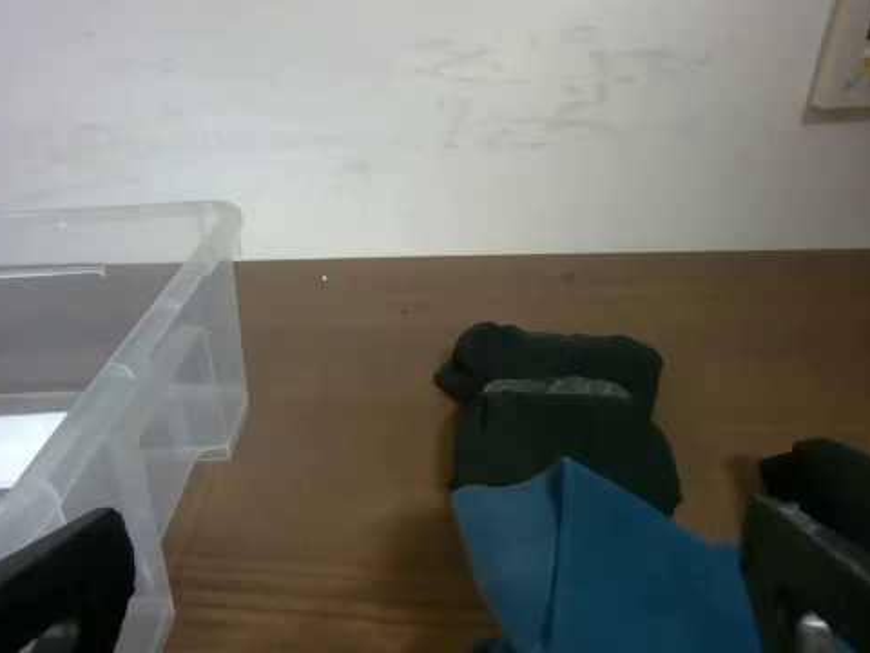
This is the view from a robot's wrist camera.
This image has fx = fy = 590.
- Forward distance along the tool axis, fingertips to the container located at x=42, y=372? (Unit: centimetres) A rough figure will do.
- The container located at x=42, y=372: 31 cm.
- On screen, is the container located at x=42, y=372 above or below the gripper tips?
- In the picture, the container located at x=42, y=372 is above the gripper tips.
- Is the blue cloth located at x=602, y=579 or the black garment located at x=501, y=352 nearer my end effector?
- My pick is the blue cloth.
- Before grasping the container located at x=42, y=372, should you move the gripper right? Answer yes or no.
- No
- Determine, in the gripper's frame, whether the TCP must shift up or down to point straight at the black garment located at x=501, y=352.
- Move down.
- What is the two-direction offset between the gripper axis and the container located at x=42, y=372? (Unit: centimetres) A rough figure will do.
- Move the gripper 28 cm left and 14 cm down.
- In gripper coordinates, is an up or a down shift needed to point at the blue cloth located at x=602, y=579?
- You'd move down.
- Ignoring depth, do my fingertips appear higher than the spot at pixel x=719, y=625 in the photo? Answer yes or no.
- Yes.
